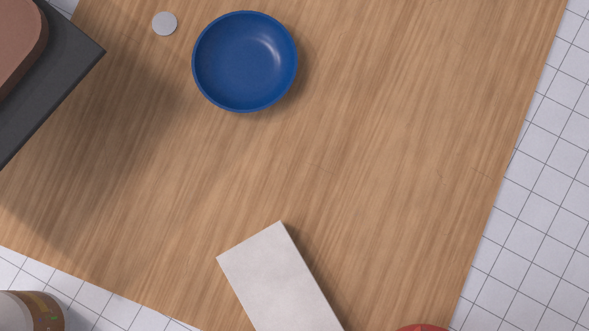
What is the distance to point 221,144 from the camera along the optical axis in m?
0.709

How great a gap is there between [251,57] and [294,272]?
8.28 inches

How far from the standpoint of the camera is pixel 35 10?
0.586m

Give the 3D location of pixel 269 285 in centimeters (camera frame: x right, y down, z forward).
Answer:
(-2.2, 10.6, 66.1)

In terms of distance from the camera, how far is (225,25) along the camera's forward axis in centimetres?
71.4

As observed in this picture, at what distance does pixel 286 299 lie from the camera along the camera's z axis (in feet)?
2.161

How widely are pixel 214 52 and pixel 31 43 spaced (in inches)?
7.39

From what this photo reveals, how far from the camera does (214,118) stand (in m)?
0.713

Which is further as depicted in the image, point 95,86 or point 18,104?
point 95,86

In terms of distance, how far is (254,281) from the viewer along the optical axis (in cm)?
66.2

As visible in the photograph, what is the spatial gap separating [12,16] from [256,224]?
10.85 inches

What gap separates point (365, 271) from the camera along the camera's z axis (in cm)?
68.4

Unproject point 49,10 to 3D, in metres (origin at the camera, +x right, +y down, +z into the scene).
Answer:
(-0.198, -0.126, 0.604)

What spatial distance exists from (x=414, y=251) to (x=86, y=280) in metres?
0.304

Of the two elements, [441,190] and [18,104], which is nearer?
[18,104]

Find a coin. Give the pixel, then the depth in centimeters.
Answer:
(164, 23), 72.9 centimeters

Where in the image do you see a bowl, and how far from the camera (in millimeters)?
[244,61], 718 millimeters

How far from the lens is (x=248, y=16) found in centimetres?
71.1

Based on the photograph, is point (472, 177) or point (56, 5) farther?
point (56, 5)
